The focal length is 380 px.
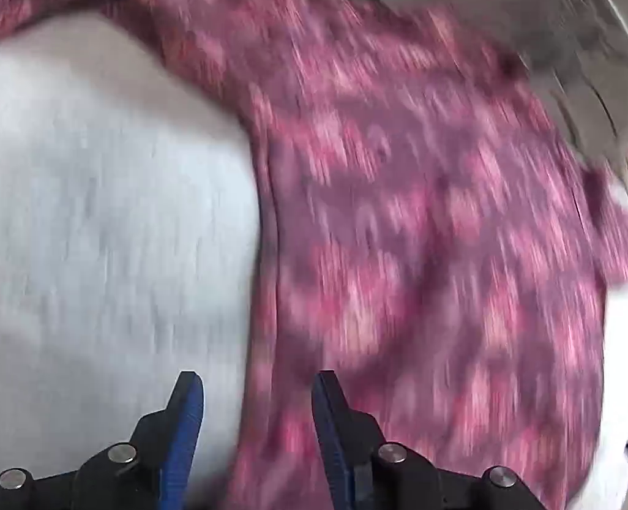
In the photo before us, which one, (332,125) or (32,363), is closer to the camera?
(32,363)

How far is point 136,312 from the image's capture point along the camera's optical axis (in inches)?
5.05

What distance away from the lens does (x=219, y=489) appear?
13.5cm

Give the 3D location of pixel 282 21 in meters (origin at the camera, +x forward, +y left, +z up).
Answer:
(0.227, 0.016, 0.165)

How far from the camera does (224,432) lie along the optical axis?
139 mm

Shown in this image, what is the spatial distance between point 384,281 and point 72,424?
15.9 centimetres

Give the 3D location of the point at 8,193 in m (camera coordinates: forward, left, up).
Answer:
(0.113, 0.121, 0.028)

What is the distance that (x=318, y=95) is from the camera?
220 mm

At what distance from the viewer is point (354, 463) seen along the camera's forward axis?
7.5cm

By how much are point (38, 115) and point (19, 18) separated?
3.71 inches

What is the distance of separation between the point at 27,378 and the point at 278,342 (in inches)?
4.17

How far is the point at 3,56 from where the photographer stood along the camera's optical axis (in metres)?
0.128

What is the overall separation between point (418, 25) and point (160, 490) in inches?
14.19

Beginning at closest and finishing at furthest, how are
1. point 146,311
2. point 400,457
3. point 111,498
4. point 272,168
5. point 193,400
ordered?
point 111,498 < point 400,457 < point 193,400 < point 146,311 < point 272,168

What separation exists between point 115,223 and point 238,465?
113 millimetres

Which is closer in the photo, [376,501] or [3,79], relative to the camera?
[376,501]

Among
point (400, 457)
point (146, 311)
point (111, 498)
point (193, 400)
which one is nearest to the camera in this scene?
point (111, 498)

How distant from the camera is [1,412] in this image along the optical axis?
3.86 inches

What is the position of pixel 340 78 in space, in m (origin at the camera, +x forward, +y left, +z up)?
(0.234, -0.020, 0.119)

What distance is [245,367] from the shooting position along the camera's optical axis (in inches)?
5.94

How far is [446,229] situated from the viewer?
0.218m

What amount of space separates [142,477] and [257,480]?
3.43 inches
